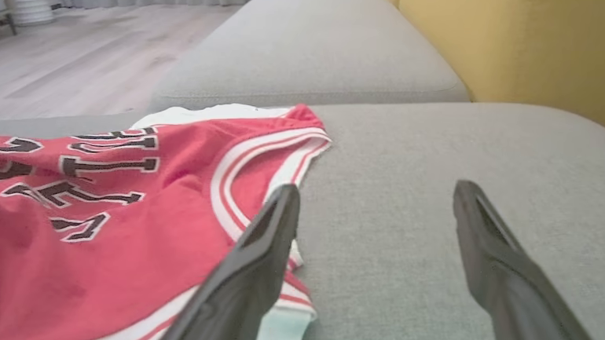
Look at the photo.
(1) Which one's nearer, the garment at <64, 220> or pixel <399, 174>?
Solution: garment at <64, 220>
(2) Please tell me the depth of pixel <154, 78> as seen from the camera. Use cm.
Solution: 184.8
(3) Range to pixel <592, 186> in cm?
Solution: 28.9
(4) Camera-to-pixel <62, 26> range in cm?
Solution: 296.0
(5) How far does pixel <9, 224> lie from the point of view of this shot in cm?
Solution: 24.2
(6) Which is the more faraway one, pixel <40, 329> or pixel <345, 129>?
Solution: pixel <345, 129>
(7) How far do you reckon pixel <40, 329> is from the garment at <64, 220> in cm?
Solution: 8.0
